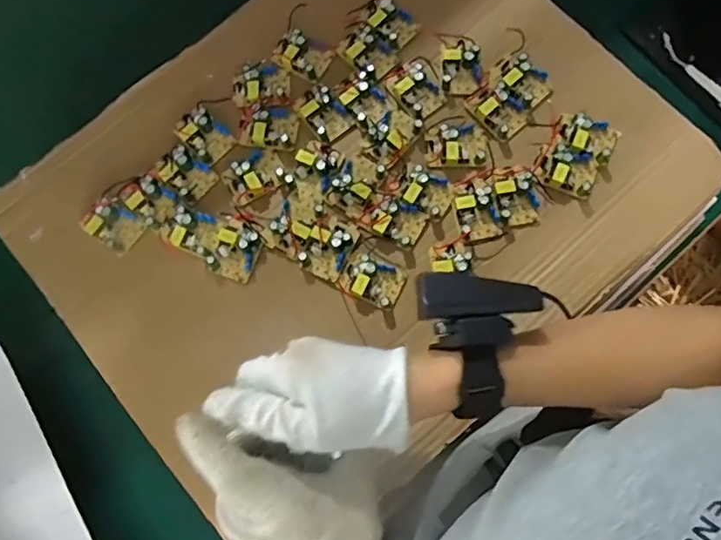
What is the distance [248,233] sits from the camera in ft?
1.387

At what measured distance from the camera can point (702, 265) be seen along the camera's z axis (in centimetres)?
120.7

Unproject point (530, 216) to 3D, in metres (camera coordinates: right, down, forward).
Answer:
(0.142, -0.045, 0.428)

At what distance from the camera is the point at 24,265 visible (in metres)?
0.443

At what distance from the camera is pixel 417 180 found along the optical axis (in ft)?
1.399

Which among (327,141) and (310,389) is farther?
(327,141)

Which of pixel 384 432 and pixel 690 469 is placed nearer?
pixel 690 469

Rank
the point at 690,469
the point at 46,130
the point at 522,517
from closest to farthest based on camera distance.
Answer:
the point at 690,469
the point at 522,517
the point at 46,130

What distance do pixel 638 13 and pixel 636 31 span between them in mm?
19

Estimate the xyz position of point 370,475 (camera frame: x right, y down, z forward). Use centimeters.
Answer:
(0.6, 12.8, 32.0)

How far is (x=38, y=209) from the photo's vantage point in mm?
448

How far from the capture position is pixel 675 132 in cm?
44.3

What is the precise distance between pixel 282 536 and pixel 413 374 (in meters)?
0.118

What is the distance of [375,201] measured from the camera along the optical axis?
0.435 metres

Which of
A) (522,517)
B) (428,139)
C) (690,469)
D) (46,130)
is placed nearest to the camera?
(690,469)

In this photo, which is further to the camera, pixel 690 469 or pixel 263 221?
pixel 263 221

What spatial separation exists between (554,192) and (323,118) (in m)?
0.210

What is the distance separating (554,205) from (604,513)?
0.883ft

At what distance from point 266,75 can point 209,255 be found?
17.6cm

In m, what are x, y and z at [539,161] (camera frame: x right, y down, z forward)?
(0.150, -0.091, 0.431)

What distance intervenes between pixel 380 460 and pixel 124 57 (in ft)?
2.558

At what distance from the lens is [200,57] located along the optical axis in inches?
18.65

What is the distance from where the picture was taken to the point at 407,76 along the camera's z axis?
1.462 feet
